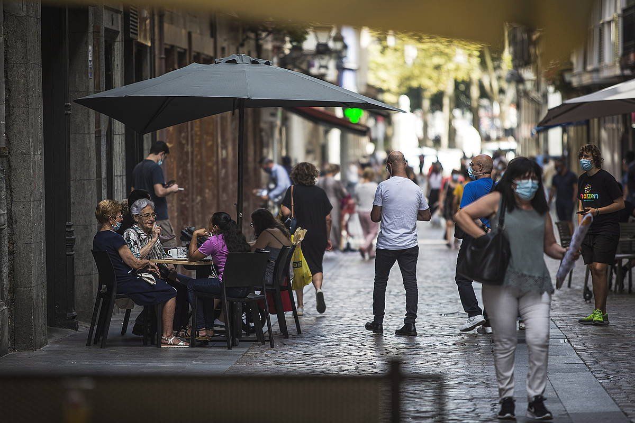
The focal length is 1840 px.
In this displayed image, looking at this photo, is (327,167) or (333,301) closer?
(333,301)

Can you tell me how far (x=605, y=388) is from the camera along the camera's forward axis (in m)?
12.6

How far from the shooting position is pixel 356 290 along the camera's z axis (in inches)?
1047

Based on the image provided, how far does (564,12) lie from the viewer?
2.06 m

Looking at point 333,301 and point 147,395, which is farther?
point 333,301

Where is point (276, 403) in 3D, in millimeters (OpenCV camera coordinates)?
(-105, 491, 4695)

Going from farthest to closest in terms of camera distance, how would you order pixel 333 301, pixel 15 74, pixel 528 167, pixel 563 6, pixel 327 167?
1. pixel 327 167
2. pixel 333 301
3. pixel 15 74
4. pixel 528 167
5. pixel 563 6

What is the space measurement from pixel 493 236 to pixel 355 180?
63.2m

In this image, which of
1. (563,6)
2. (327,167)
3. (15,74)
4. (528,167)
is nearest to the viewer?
(563,6)

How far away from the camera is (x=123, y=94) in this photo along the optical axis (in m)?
15.6

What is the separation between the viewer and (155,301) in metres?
16.5

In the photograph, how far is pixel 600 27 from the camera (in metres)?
2.98

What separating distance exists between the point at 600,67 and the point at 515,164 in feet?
114

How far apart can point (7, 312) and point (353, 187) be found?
49.9m

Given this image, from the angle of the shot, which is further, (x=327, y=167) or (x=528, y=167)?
(x=327, y=167)

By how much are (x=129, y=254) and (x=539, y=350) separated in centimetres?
665

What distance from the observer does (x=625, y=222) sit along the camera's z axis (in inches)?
1002

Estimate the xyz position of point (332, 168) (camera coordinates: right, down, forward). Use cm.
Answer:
(30, -88, 3759)

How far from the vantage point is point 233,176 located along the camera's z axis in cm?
4094

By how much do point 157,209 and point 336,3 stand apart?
21119mm

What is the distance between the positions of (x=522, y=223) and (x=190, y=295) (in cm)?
664

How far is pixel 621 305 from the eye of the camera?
22.0m

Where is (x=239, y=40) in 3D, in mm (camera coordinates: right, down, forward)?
(-1853, -4051, 43562)
